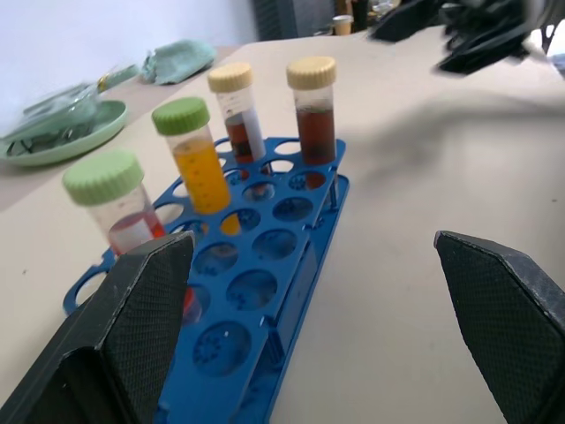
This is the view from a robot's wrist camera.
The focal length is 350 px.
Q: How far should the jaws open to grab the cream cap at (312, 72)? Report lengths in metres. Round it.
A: 0.03 metres.
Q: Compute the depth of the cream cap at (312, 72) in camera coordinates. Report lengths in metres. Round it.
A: 0.22 metres.
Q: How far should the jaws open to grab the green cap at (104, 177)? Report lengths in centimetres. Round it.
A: 3 centimetres.
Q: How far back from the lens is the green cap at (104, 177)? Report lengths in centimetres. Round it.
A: 15 centimetres.
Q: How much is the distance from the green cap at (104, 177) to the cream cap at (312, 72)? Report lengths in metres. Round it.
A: 0.14 metres.
